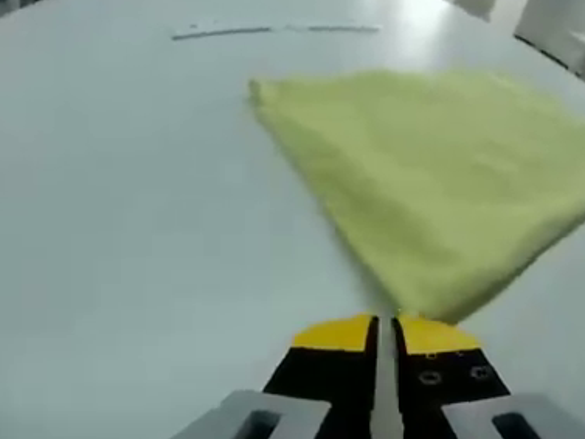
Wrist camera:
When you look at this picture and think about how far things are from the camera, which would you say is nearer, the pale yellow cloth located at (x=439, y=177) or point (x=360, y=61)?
the pale yellow cloth located at (x=439, y=177)

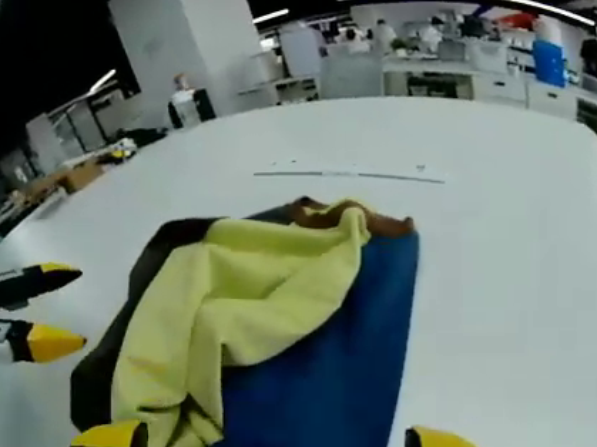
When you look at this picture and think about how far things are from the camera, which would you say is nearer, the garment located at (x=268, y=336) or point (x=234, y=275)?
the garment located at (x=268, y=336)

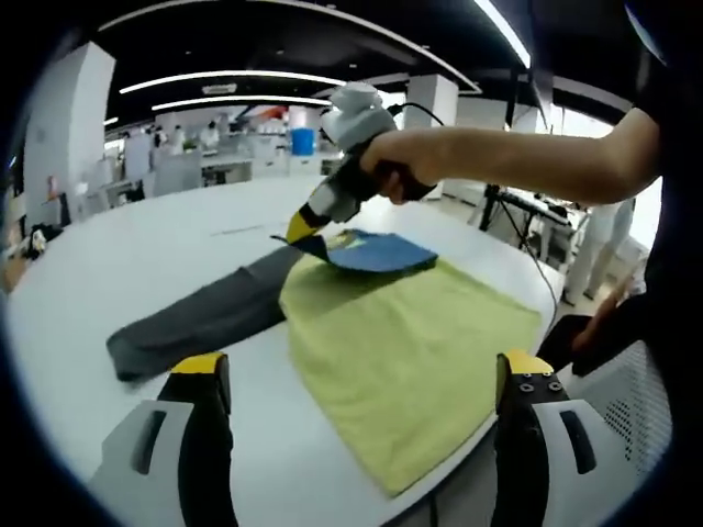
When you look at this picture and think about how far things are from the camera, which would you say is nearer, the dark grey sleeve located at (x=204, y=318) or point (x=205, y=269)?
the dark grey sleeve located at (x=204, y=318)

